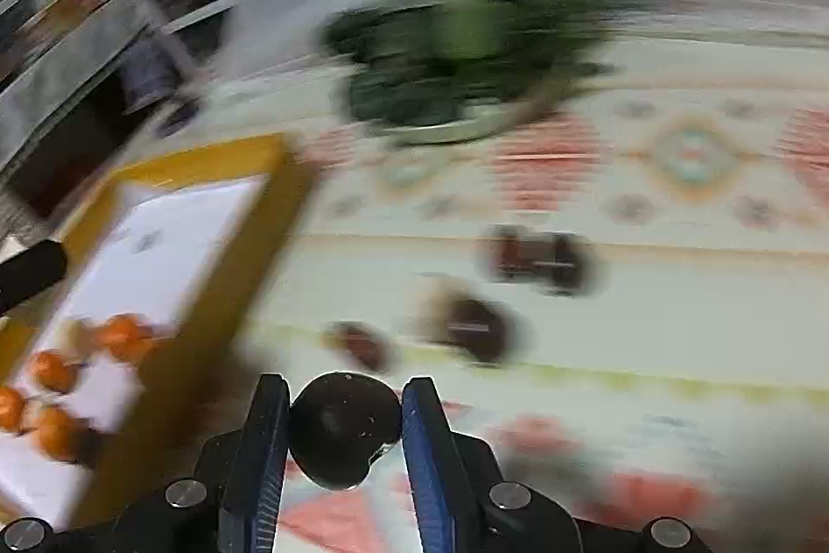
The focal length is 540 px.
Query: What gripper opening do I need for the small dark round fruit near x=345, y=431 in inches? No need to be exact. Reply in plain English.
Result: Probably around 1 in.
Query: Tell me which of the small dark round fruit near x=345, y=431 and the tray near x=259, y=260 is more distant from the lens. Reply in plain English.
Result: The tray.
